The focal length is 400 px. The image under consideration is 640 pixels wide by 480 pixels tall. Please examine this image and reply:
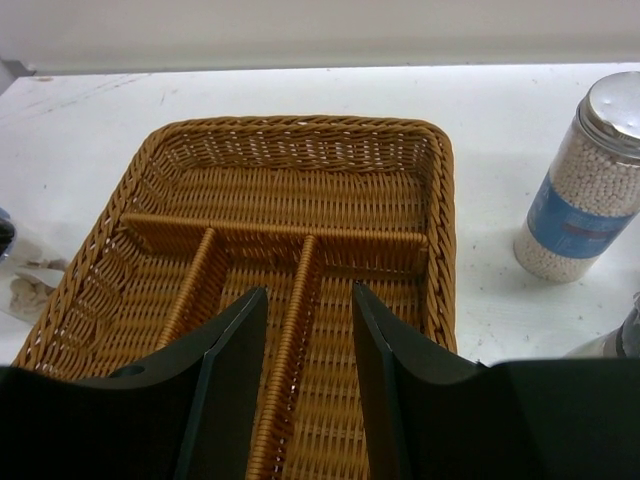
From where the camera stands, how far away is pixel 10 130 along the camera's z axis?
0.545m

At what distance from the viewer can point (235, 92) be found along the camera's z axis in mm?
516

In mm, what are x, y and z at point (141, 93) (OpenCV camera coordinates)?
(-253, -211, 549)

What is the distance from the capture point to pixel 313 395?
283 mm

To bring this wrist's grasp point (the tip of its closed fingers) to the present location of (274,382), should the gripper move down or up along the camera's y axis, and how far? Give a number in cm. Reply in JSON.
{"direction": "down", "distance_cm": 6.6}

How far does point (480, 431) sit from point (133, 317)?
1.158 feet

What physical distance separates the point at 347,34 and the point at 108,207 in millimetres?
372

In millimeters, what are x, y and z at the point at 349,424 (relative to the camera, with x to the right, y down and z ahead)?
(19, 124, 268)

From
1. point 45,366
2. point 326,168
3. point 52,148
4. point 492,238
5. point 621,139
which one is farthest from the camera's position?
point 52,148

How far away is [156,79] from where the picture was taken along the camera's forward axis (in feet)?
1.848

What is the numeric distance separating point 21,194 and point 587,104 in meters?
0.563

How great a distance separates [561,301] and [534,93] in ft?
0.844

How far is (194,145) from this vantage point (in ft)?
1.326

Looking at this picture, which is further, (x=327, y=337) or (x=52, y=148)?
(x=52, y=148)

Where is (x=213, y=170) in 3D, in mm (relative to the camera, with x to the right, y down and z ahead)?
(-116, -78, 420)

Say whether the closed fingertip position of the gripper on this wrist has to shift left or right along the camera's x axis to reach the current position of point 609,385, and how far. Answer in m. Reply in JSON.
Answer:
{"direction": "right", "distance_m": 0.028}

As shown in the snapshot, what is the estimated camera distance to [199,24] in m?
0.541

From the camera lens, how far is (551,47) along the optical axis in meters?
0.475

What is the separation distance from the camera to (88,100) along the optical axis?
0.558 metres

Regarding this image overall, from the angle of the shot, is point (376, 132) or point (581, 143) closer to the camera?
point (581, 143)

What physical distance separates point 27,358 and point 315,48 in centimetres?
48.5

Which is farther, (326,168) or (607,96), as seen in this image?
(326,168)

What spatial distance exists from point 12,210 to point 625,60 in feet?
2.425

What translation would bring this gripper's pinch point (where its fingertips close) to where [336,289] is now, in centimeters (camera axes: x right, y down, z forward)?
(1.7, 1.9, 17.7)

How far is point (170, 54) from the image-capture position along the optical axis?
0.592 metres

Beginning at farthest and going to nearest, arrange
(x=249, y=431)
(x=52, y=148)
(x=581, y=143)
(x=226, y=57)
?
1. (x=226, y=57)
2. (x=52, y=148)
3. (x=581, y=143)
4. (x=249, y=431)

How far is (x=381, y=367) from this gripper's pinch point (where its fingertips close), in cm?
7.6
